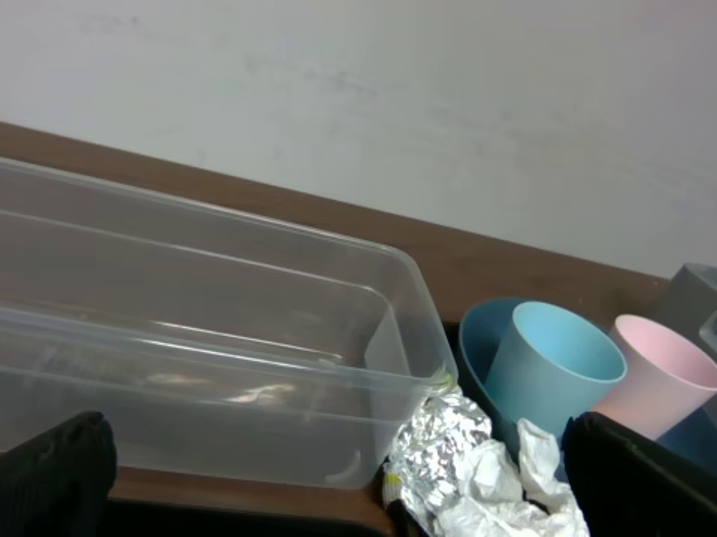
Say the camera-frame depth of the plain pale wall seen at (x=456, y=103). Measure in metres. ~0.578m.
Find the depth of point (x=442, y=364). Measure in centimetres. ~24.4cm.
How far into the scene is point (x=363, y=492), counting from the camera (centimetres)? ~27.6cm.
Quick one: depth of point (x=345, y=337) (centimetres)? ~36.0cm.
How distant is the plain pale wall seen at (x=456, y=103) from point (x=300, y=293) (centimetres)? ~35.5cm.
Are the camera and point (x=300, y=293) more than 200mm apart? Yes.
